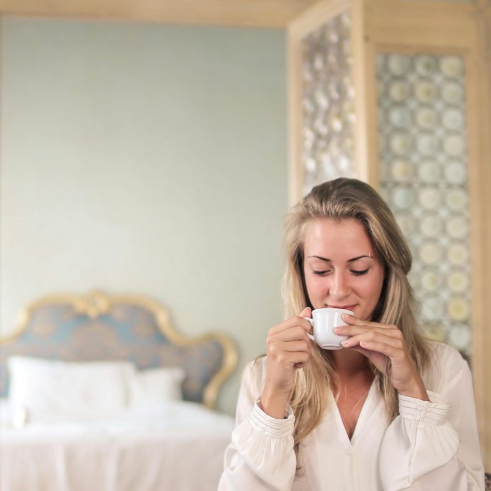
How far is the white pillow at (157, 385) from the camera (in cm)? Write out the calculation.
Opposite edges: (130, 387), (182, 387)
Actual span ~ 35.9 cm
Apparent span = 182 - 130 = 52 px
Focal length ~ 900 px
Distance from the camera = focal length * actual span / apparent span = 900 * 35.9 / 52 = 621.3 cm
